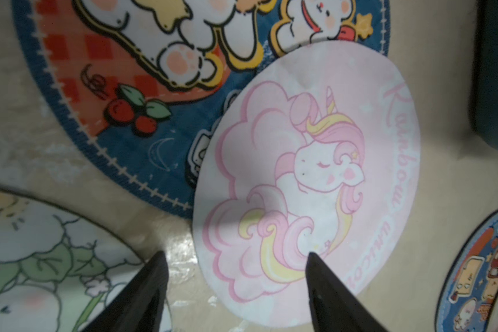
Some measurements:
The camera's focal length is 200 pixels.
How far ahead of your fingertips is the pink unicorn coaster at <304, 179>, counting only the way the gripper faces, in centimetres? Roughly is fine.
~4 cm
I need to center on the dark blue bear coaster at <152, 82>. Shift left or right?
left
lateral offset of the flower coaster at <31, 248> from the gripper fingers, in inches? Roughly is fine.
left 3 in
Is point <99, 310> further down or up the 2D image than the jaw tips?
down
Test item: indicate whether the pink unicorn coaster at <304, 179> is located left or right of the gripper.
right
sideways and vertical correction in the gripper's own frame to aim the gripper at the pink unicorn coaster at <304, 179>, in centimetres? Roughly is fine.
right 4 cm and up 2 cm
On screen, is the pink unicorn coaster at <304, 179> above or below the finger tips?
above
